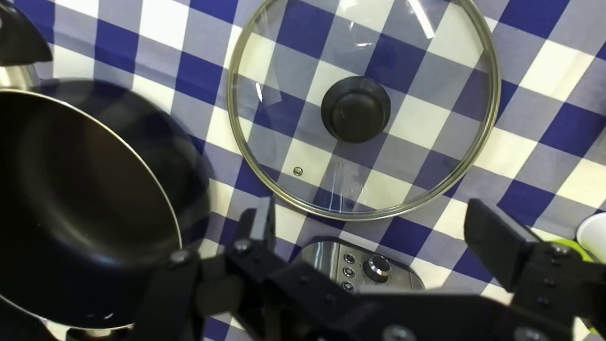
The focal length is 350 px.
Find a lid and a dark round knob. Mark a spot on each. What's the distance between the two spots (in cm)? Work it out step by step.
Lid: pixel (365, 82), depth ≈ 28.8 cm
Dark round knob: pixel (356, 102), depth ≈ 27.8 cm
Offset across the image ≈ 2.1 cm
Depth offset = 28.8 − 27.8 = 1.0 cm
Straight-line distance = √(offset across the image² + depth offset²) = √(2.1² + 1.0²) = 2.3 cm
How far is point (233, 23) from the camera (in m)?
0.320
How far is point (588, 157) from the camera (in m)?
0.323
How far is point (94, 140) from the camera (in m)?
0.387
